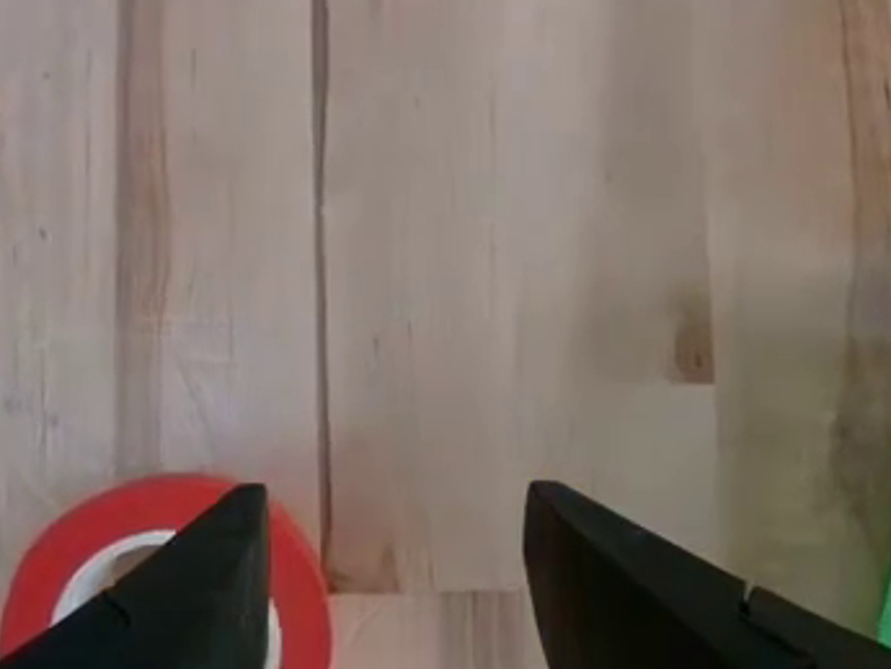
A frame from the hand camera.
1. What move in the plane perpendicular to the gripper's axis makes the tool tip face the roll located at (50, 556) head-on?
64 millimeters to the left, then 28 millimeters down.
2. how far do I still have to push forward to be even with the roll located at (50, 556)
39 millimeters.
